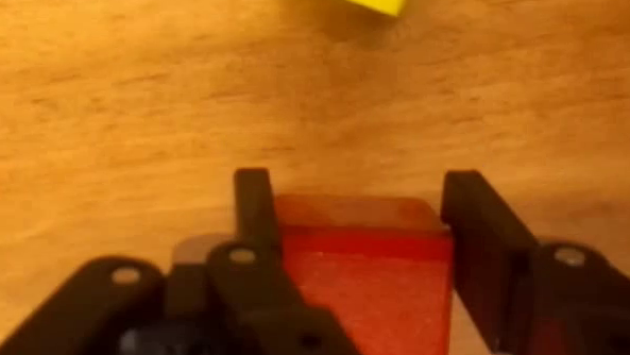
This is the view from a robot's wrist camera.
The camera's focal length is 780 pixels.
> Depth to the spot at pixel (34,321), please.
0.105 m
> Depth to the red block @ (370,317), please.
0.162 m
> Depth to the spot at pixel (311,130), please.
0.204 m
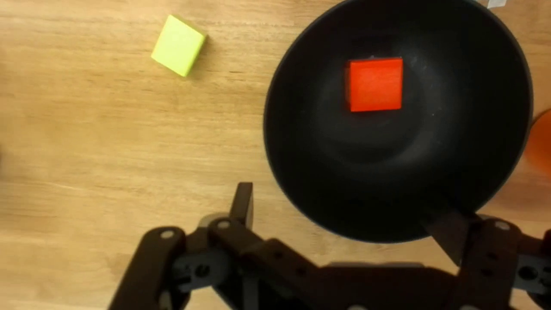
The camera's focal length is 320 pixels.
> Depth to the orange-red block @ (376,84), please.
0.231 m
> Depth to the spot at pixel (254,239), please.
0.105 m
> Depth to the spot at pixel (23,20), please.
0.254 m
